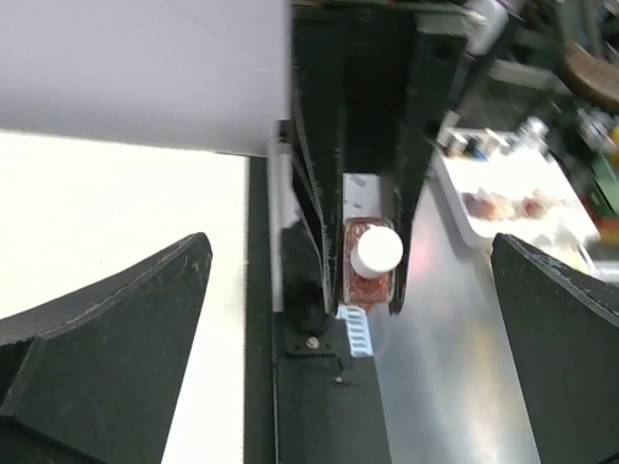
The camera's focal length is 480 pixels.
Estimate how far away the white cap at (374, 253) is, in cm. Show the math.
Physical size ≈ 2.2 cm
Opposite edges: (356, 272), (395, 233)
Size in the image = sqrt((395 - 356)^2 + (272 - 233)^2) = 55 px
Distance = focal length * physical size / size in the image = 480 * 2.2 / 55 = 19.2 cm
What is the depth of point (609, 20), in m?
2.585
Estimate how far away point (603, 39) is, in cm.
267.1
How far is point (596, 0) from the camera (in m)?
2.334
